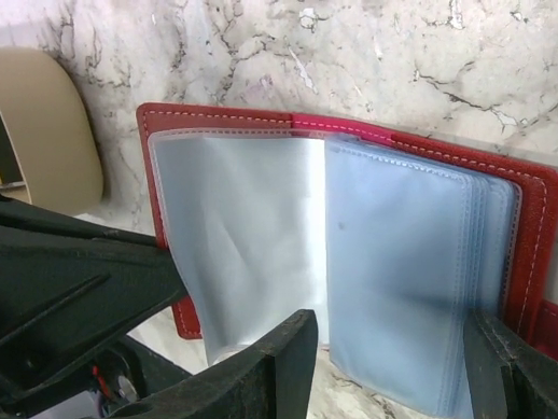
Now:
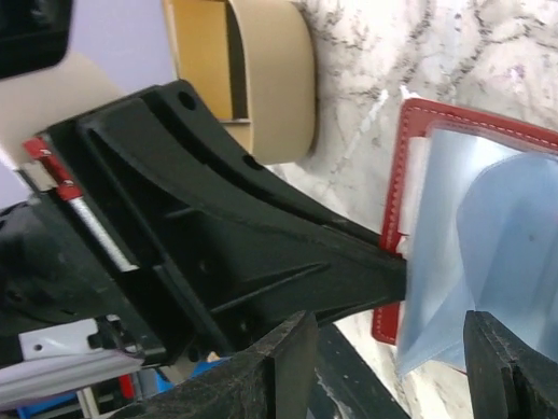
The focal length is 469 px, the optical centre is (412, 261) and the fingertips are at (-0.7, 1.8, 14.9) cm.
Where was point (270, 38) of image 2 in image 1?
[21, 85]
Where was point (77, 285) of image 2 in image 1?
out of view
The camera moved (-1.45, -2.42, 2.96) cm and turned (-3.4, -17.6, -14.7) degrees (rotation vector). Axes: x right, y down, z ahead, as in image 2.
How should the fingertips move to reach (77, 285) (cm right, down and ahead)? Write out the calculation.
Match in image 1: out of view, so can't triangulate
Depth ≈ 17.6 cm
Right of the camera ≈ -12.8 cm
Down from the camera ≈ 0.9 cm
From the fingertips = (right, down, depth) - fingertips = (-12.8, 0.9, 17.6) - (-0.7, 1.8, 14.9) = (-12.1, -0.9, 2.7) cm
Would closing now pinch that exact spot? no
